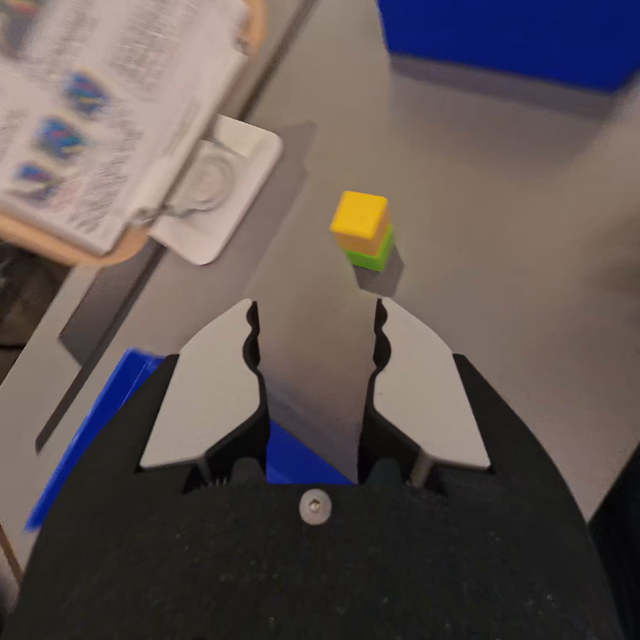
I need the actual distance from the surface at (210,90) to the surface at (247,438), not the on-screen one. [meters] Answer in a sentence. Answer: The 3D distance between the surface at (210,90) and the surface at (247,438) comes to 0.327 meters.
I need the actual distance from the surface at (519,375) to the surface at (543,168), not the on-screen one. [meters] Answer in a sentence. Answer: The 3D distance between the surface at (519,375) and the surface at (543,168) comes to 0.216 meters.
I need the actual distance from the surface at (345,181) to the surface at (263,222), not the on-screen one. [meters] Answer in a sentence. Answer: The 3D distance between the surface at (345,181) and the surface at (263,222) comes to 0.124 meters.
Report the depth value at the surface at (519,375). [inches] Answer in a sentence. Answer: The distance between the lens and the surface at (519,375) is 10.0 inches.
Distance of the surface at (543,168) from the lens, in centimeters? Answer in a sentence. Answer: The distance between the lens and the surface at (543,168) is 27.9 centimeters.
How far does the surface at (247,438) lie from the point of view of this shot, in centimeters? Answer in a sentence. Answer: The surface at (247,438) has a depth from the camera of 6.8 centimeters.
